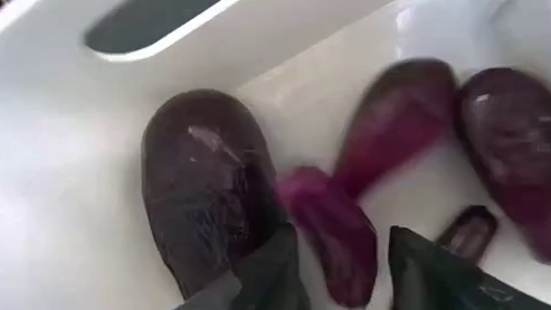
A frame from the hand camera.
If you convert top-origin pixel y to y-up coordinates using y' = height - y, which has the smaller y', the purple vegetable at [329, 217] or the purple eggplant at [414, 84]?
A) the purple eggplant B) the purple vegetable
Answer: B
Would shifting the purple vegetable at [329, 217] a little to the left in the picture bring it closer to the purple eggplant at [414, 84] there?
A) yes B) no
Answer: B
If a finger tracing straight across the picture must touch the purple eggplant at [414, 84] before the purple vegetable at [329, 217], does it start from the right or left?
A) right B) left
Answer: A
